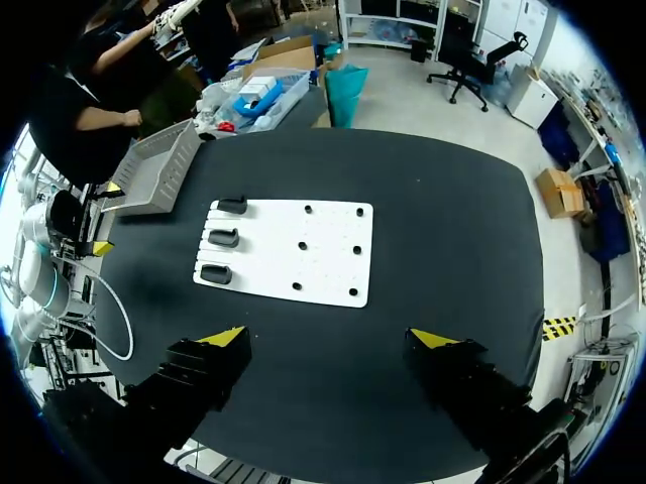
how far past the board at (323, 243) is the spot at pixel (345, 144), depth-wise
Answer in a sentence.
Relative to the board at (323, 243), the spot at pixel (345, 144) is further back by 0.057 m.
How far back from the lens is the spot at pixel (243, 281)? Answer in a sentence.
The z-distance from the camera to the spot at pixel (243, 281) is 0.316 m.
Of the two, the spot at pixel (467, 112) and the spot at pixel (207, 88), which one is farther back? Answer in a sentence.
Ranking the spot at pixel (467, 112) and the spot at pixel (207, 88) by depth, the farther comes out as the spot at pixel (467, 112).
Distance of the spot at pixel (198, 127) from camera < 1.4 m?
yep
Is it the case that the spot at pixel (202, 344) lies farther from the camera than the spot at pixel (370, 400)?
nope
